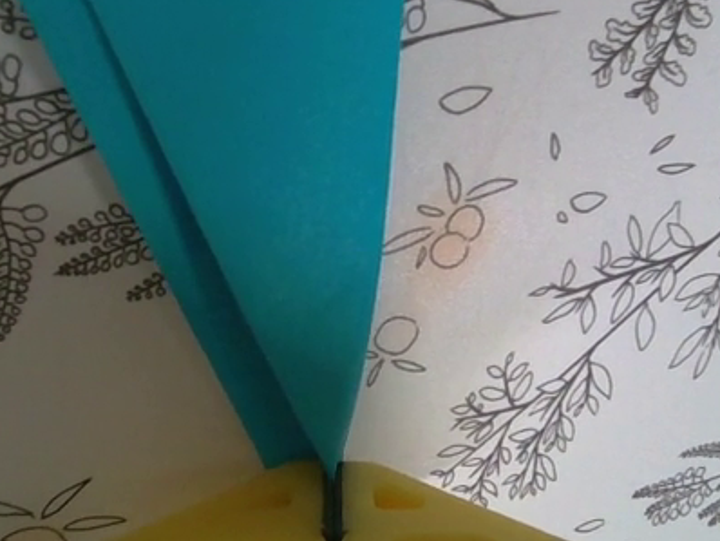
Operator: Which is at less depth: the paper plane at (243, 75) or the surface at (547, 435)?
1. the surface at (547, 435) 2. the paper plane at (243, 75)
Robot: 2.
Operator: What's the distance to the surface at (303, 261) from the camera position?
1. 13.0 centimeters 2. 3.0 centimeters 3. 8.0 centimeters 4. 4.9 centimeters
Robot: 3.
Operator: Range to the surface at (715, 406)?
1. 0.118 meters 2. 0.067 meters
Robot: 1.
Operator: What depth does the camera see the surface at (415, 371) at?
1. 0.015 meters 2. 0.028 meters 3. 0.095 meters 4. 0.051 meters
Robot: 3.
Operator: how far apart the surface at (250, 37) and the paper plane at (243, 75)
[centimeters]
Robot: 0.4 centimeters
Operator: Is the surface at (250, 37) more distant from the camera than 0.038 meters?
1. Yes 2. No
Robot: 1.
